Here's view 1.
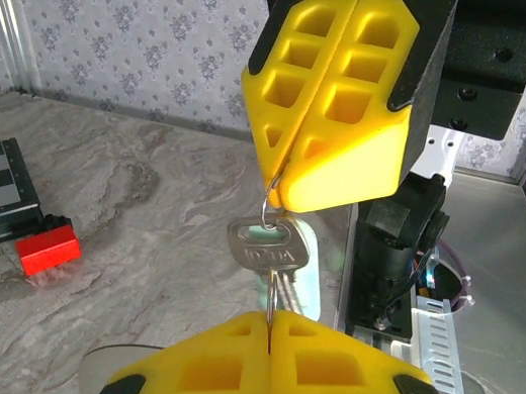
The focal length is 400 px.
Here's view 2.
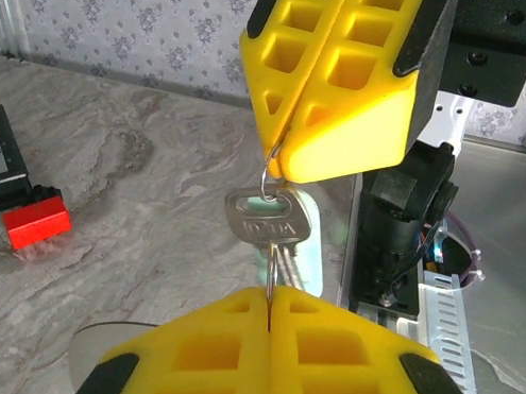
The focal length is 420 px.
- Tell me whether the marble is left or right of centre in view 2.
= left
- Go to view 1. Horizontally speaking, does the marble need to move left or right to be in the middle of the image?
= right
